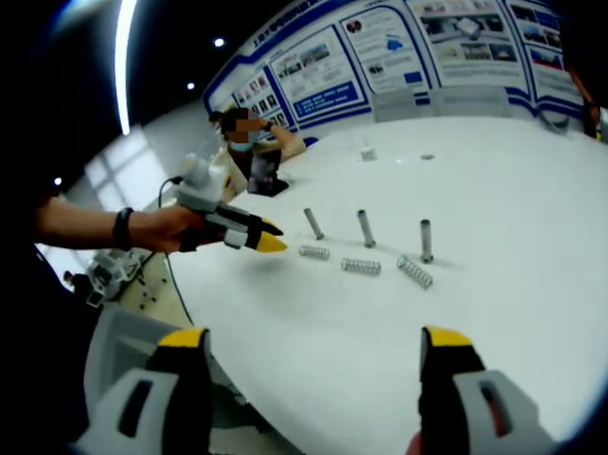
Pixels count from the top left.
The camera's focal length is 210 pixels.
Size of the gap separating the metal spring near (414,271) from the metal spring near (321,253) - 105 millimeters
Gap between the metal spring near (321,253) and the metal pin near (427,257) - 133 millimeters
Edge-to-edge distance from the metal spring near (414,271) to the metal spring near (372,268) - 22 millimeters
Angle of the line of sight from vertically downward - 61°
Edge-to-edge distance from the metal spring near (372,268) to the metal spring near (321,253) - 33 millimeters
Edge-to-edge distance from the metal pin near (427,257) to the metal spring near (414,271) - 13 millimeters
